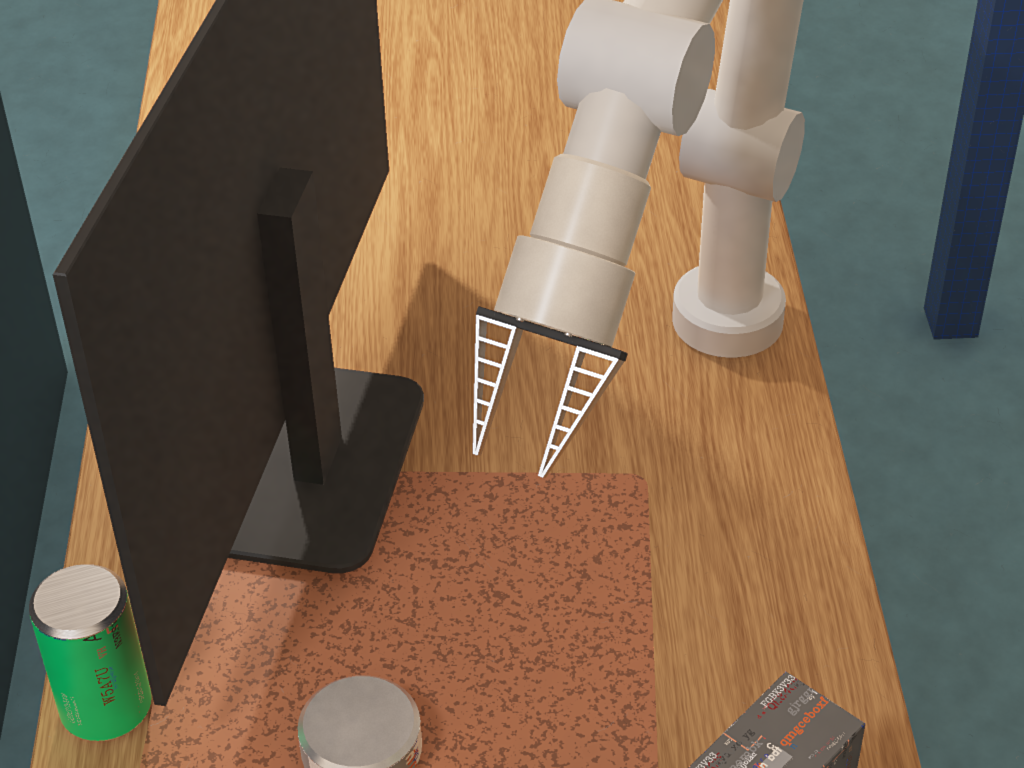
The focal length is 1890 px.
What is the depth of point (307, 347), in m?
1.406
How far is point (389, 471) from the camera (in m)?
1.516
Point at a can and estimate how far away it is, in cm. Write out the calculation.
Location: (360, 725)
Edge pixels: (298, 721), (419, 721)
Span in the image = 419 - 298 = 121 px
Real span ~ 8.4 cm
Distance = focal length * real span / span in the image = 1890 * 8.4 / 121 = 131.2 cm
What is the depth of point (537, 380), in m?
1.607
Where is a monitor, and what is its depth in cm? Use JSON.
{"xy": [237, 316], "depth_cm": 131.6}
